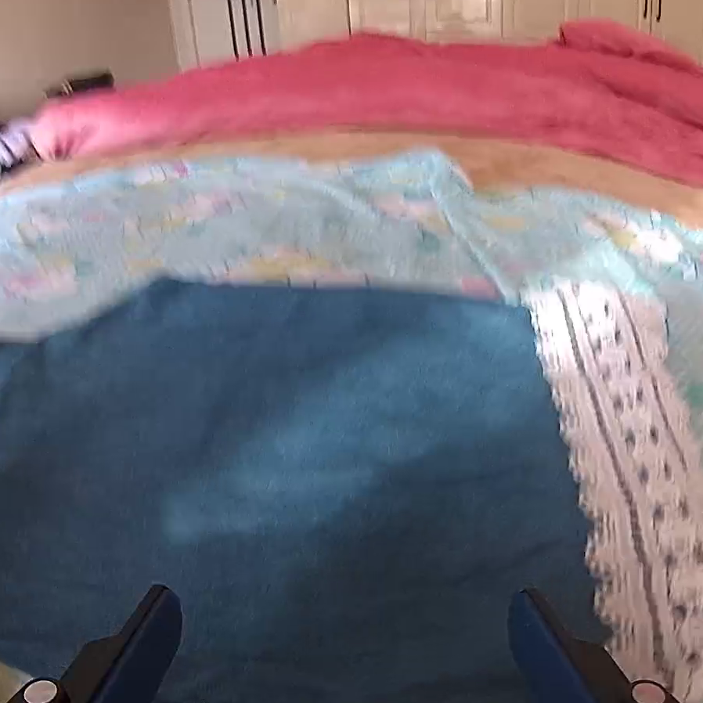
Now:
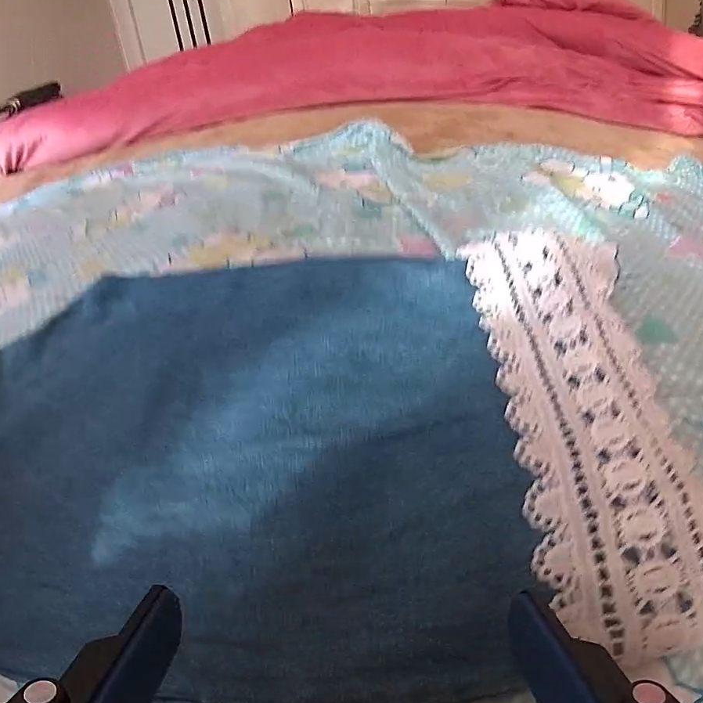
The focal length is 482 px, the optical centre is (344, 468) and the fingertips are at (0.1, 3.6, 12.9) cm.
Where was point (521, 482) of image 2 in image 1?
[582, 532]
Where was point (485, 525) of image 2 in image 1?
[547, 569]
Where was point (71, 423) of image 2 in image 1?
[120, 421]
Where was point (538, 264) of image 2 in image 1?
[599, 318]
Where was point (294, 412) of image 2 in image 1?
[362, 443]
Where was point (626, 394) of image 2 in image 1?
[677, 457]
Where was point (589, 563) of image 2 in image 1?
[644, 613]
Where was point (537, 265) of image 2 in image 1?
[598, 320]
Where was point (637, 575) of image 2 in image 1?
[684, 628]
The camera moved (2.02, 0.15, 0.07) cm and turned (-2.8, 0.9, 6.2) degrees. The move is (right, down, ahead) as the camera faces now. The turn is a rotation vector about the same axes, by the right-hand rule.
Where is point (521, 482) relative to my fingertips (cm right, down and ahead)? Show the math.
Match in image 1: (582, 532)
Lens distortion: too large to triangulate
Depth by eye ≈ 14.4 cm
Right of the camera ≈ 5.6 cm
Down from the camera ≈ 0.4 cm
From the fingertips = (right, down, depth) - fingertips = (5.6, 0.4, 14.4) - (0.1, 3.6, 12.9) = (5.5, -3.2, 1.5) cm
Between the fingers? no
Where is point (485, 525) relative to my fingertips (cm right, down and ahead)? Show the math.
Match in image 1: (547, 569)
Lens distortion: too large to triangulate
Depth by eye ≈ 13.9 cm
Right of the camera = (x - centre x) × depth / focal length = (485 - 344) × 13.9 / 482 = 4.1 cm
Down from the camera = (y - centre y) × depth / focal length = (525 - 468) × 13.9 / 482 = 1.6 cm
From the fingertips = (right, down, depth) - fingertips = (4.1, 1.6, 13.9) - (0.1, 3.6, 12.9) = (4.0, -2.0, 1.0) cm
Between the fingers? maybe
